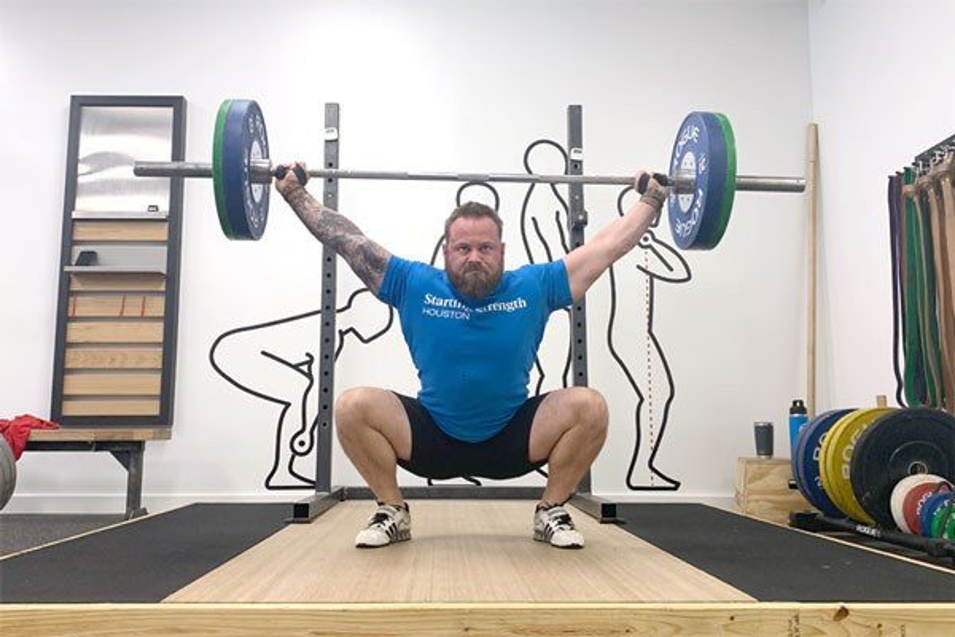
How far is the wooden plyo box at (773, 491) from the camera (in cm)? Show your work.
Edges: (735, 505), (810, 505)
True size ≈ 32.4 cm
Size in the image = 810 − 735 = 75 px
Focal length ≈ 760 px
Distance = focal length × true size / size in the image = 760 × 32.4 / 75 = 328.3 cm
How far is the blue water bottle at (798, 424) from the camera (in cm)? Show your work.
Edges: (793, 399), (792, 457)
True size ≈ 25.5 cm
Size in the image = √((793 − 792)² + (457 − 399)²) = 58 px
Distance = focal length × true size / size in the image = 760 × 25.5 / 58 = 334.1 cm
